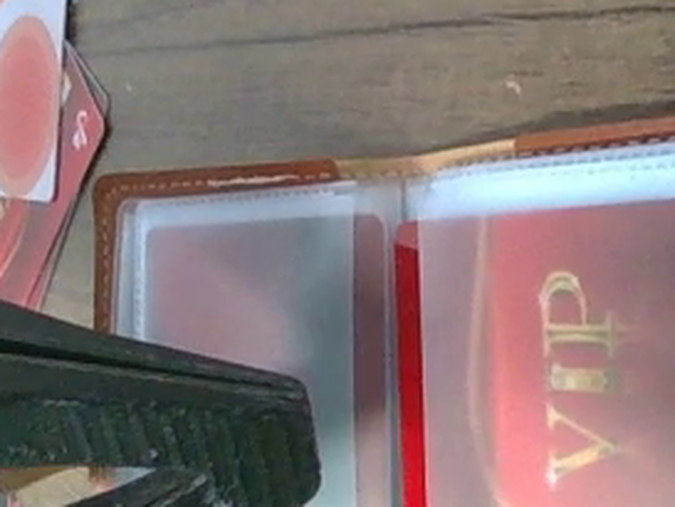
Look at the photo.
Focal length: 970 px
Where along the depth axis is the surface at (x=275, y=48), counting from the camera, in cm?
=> About 20.2 centimeters
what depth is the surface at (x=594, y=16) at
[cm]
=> About 13.9 centimeters
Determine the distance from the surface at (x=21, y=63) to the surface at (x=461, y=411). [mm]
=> About 207 millimeters
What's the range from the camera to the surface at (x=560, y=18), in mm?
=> About 144 millimeters
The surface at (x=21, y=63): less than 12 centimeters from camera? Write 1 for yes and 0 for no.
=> 0
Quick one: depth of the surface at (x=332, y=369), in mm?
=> About 162 millimeters
